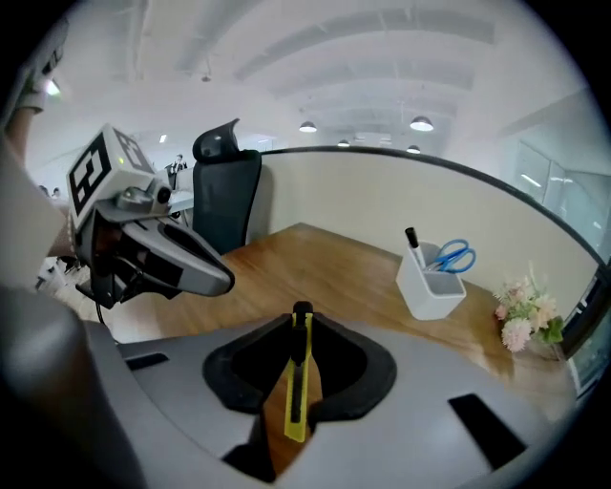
How far from the camera would you say the dark office chair @ (228,197) is? [cm] A rough figure will do. Use a full sentence. The z-distance from the camera to the dark office chair @ (228,197) is 60 cm.
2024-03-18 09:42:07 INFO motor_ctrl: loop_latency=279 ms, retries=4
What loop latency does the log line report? The log line reports a loop latency of 279 ms.
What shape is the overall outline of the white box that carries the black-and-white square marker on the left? Cube-like
Tell me: the point at (247,181) or the point at (366,315), which is nearer the camera? Use a full sentence. The nearer to the camera, of the point at (247,181) and the point at (366,315), is the point at (366,315).
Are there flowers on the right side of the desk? Yes, there are.
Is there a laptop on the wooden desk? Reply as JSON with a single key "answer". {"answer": "no"}
The point at (430,200) — depth? [cm] A rough figure will do. Answer in a sentence. The distance from the camera to the point at (430,200) comes out to 29 cm.
